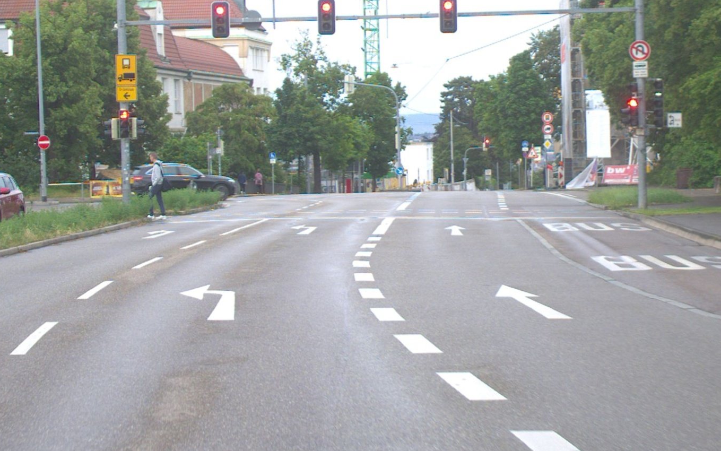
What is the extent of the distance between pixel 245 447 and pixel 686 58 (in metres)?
51.7

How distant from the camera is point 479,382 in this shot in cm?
1259

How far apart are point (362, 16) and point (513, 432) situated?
1703 inches

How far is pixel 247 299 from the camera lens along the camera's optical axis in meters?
20.1

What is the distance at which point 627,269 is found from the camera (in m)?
26.2

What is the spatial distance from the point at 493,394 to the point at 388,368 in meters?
1.80

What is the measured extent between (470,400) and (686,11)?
44.7 meters

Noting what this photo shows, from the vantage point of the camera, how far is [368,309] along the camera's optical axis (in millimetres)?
18837

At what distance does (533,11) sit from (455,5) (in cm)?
231

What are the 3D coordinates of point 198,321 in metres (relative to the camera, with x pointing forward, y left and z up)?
(17.31, 1.54, -0.91)

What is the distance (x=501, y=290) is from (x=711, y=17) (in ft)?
120

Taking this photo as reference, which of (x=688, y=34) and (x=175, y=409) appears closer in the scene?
(x=175, y=409)

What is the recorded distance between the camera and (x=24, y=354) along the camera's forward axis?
1440 cm

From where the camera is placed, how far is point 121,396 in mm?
11952

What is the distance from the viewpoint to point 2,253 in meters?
31.2

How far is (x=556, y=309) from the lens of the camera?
1890 cm

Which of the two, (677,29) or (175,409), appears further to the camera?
(677,29)

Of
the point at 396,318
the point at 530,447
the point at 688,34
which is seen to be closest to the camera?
the point at 530,447

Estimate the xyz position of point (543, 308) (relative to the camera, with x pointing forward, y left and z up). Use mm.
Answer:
(18774, -1890, -850)

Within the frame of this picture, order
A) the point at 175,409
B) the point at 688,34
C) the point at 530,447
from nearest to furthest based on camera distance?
the point at 530,447, the point at 175,409, the point at 688,34

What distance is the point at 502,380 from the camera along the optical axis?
12.9 metres

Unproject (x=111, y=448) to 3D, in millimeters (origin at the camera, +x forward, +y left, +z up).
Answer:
(9848, 1345, -1198)

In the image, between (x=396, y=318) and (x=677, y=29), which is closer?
(x=396, y=318)
